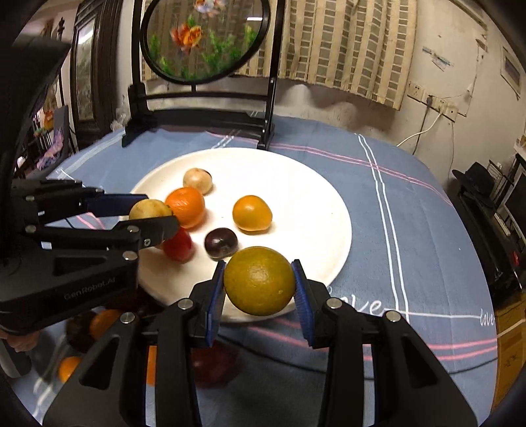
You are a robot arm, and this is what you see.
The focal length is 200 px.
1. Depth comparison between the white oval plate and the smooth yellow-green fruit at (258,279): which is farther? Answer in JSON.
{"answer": "white oval plate"}
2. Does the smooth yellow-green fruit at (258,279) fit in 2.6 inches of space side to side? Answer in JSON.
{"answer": true}
